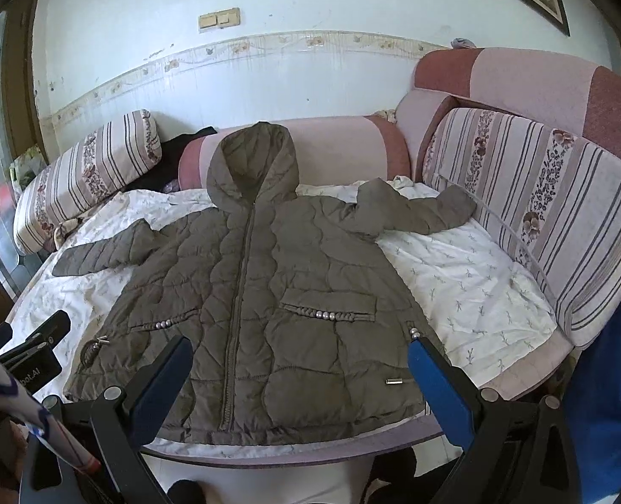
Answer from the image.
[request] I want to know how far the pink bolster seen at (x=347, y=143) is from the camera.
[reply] 85 cm
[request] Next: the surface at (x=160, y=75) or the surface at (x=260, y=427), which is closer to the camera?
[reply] the surface at (x=260, y=427)
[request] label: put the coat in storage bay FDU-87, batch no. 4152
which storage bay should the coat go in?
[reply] bay FDU-87
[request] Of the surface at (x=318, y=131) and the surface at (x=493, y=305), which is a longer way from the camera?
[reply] the surface at (x=318, y=131)
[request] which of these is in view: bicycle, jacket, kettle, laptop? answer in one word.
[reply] jacket
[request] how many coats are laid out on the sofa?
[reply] one coat
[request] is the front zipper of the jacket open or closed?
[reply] the front zipper is closed.
